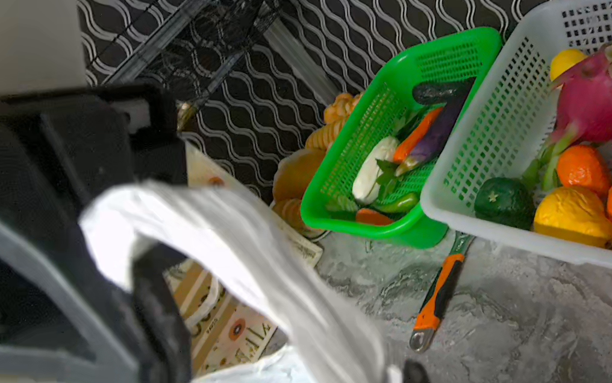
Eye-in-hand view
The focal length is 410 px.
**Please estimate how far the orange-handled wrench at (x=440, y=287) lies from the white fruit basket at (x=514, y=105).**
approximately 0.250 m

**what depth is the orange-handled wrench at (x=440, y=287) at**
approximately 0.483 m

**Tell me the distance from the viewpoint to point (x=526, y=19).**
approximately 0.511 m

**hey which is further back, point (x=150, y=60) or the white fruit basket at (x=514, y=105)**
point (x=150, y=60)

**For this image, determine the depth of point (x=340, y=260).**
approximately 0.679 m

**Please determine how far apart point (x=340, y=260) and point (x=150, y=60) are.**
approximately 0.490 m

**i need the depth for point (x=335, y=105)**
approximately 0.940 m

